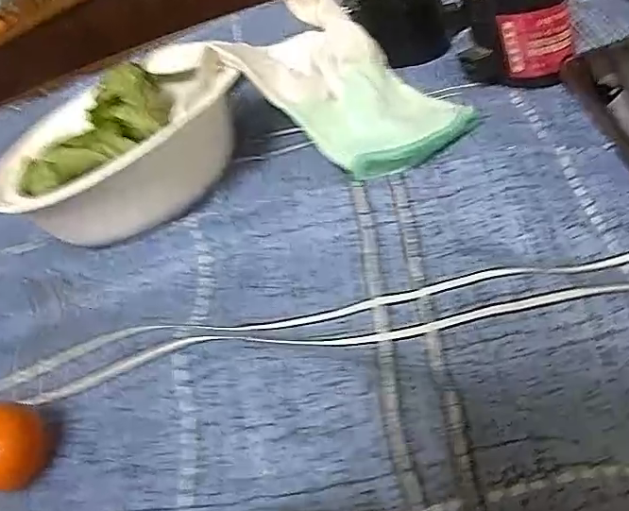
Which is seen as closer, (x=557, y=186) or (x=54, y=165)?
(x=557, y=186)

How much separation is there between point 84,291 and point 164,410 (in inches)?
3.78

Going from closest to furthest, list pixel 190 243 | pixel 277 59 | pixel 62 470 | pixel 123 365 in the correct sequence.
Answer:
pixel 62 470, pixel 123 365, pixel 190 243, pixel 277 59

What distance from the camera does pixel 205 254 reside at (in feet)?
0.79

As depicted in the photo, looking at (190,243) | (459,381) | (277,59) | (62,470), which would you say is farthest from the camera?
(277,59)

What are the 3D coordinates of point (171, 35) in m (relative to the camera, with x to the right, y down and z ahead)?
(-0.174, -0.293, 0.705)

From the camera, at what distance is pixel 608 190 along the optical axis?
202 millimetres

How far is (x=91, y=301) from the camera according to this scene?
0.807ft

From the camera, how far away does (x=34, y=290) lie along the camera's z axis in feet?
0.90

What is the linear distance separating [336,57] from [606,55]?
13.3cm

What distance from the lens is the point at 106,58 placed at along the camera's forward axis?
0.75 meters

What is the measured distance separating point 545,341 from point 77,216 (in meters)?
0.20

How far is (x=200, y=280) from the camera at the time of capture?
0.23 meters

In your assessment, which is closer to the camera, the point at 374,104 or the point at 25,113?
the point at 374,104

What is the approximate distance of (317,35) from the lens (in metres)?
0.29

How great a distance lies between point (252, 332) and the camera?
19.8cm

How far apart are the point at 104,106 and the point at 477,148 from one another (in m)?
0.19

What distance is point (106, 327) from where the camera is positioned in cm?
22.9

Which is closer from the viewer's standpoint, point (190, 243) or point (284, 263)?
point (284, 263)

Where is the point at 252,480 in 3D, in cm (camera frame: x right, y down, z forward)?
(-1.7, 6.3, 15.5)

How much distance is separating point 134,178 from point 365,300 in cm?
11.7

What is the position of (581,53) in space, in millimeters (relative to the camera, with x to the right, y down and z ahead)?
(137, -110, 266)
